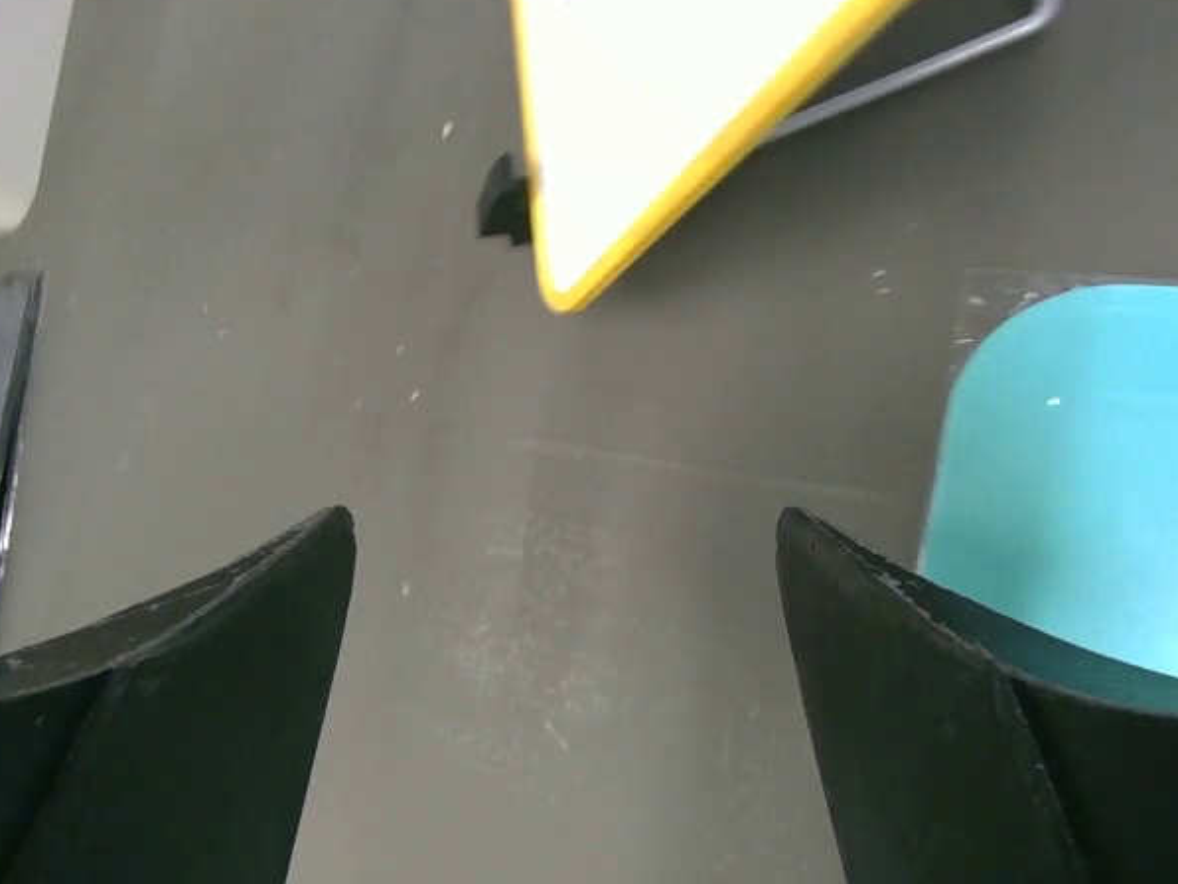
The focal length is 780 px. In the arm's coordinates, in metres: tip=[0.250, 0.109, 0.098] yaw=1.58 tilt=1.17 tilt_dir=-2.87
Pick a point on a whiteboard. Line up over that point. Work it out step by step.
Whiteboard: at (662, 48)
Going straight down, the gripper lands at: (726, 548)
Offset right in the picture ≈ 0.017 m, ignoring height (the point only appears left of the landing spot because of the viewpoint)
Offset up in the picture ≈ 0.107 m
Picture right, in the arm's axes = (cos(yaw), sin(yaw)) = (cos(1.58), sin(1.58)) = (-0.009, 1.000)
Picture up, in the arm's axes = (-sin(yaw), cos(yaw)) = (-1.000, -0.009)
Move = offset right × picture right + offset up × picture up = 0.017 × (-0.009, 1.000) + 0.107 × (-1.000, -0.009) = (-0.107, 0.016) m
New position = tip + move = (0.250, 0.109) + (-0.107, 0.016) = (0.143, 0.125) m
Length of the move = √((-0.107)² + 0.016²) = 0.108 m
Lined up already (within 0.02 m)? 0.108 ≥ 0.02, so no
